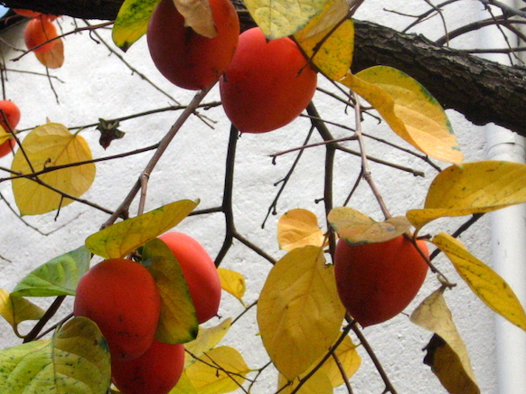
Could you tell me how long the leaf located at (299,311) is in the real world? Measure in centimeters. 8.9cm
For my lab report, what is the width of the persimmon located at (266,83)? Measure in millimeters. 69mm
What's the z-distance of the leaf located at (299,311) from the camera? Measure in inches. 24.5in
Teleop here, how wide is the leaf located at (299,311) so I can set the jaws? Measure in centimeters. 5.9cm
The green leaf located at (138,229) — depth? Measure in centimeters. 56.9cm
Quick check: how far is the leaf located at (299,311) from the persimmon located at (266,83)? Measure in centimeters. 15.7cm
